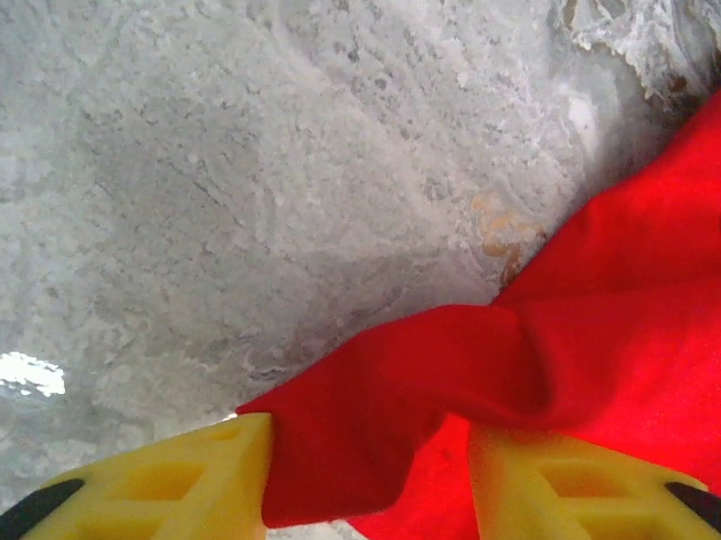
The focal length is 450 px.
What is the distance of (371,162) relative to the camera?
101 mm

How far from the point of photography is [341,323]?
10.7cm

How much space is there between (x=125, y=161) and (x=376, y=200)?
5.2 cm

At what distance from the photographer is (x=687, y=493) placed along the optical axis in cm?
6.0

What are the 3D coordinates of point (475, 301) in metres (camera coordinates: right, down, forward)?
(0.031, 0.009, 0.120)

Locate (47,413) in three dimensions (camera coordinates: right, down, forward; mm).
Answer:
(-63, 29, 89)

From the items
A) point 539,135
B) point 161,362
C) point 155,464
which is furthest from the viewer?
point 539,135

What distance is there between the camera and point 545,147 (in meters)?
0.117

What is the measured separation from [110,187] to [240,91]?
0.031m

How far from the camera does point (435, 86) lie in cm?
10.3

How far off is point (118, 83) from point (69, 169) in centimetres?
1.8

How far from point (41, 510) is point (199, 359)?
4.2 centimetres

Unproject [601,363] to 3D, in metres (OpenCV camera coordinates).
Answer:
(0.048, 0.019, 0.089)

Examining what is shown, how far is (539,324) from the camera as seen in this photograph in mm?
94

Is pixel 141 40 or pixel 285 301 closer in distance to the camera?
pixel 141 40

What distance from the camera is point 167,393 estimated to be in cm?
9.7

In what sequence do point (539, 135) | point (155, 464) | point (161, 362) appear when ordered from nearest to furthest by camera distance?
point (155, 464) → point (161, 362) → point (539, 135)

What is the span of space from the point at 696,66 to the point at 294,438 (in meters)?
0.152

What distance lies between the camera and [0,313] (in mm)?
83

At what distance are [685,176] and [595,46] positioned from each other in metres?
0.043

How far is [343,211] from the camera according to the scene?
0.102 metres

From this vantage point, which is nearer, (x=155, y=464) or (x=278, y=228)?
(x=155, y=464)

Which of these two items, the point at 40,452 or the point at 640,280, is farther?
the point at 640,280
